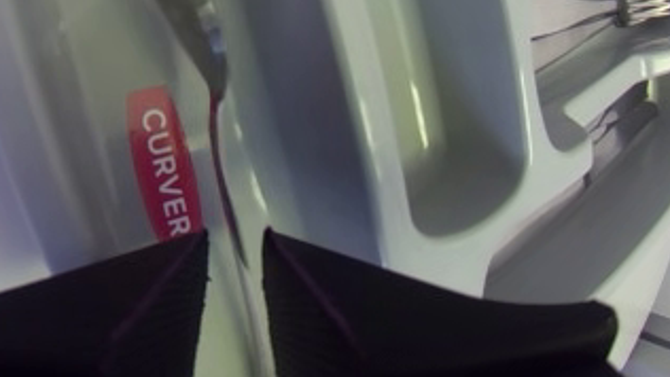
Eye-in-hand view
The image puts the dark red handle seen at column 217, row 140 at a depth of 4.5 inches.
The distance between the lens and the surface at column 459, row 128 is 5.4 inches.
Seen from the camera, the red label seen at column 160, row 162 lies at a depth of 4.4 inches.
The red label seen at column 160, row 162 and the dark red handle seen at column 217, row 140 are 0.6 inches apart.
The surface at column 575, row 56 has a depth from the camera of 7.9 inches.
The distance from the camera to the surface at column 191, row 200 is 4.7 inches.
